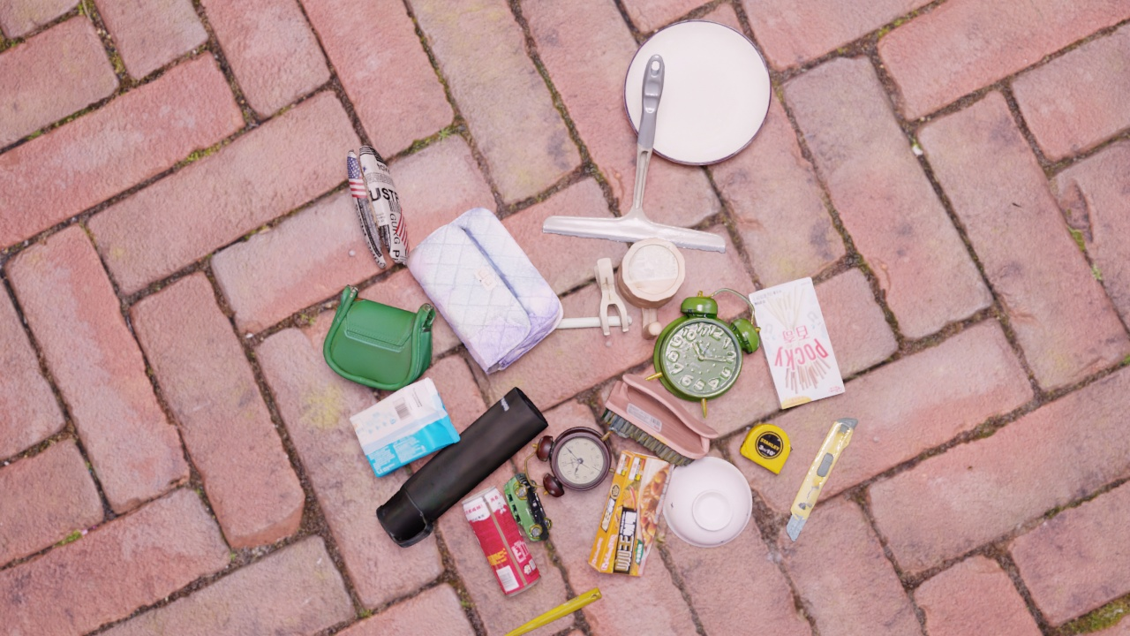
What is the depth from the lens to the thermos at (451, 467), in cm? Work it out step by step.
Edge pixels: (388, 534), (532, 403)
Actual size across the view: about 25.1 cm
Size in the image = sqrt((532 - 388)^2 + (534 - 403)^2) = 195 px
Focal length: about 810 px
Depth = focal length * actual size / size in the image = 810 * 25.1 / 195 = 104.3 cm
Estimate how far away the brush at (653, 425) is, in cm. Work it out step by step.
Edge pixels: (609, 392), (708, 453)
Actual size across the view: about 14.7 cm
Size in the image = sqrt((708 - 609)^2 + (453 - 392)^2) = 116 px
Depth = focal length * actual size / size in the image = 810 * 14.7 / 116 = 102.6 cm
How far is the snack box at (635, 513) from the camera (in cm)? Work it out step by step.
Edge pixels: (649, 455), (614, 573)
Actual size across the view: about 15.7 cm
Size in the image = sqrt((649 - 614)^2 + (573 - 455)^2) = 123 px
Depth = focal length * actual size / size in the image = 810 * 15.7 / 123 = 103.4 cm
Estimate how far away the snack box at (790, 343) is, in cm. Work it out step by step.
Edge pixels: (778, 284), (813, 401)
Actual size across the view: about 15.9 cm
Size in the image = sqrt((813 - 778)^2 + (401 - 284)^2) = 122 px
Depth = focal length * actual size / size in the image = 810 * 15.9 / 122 = 105.6 cm
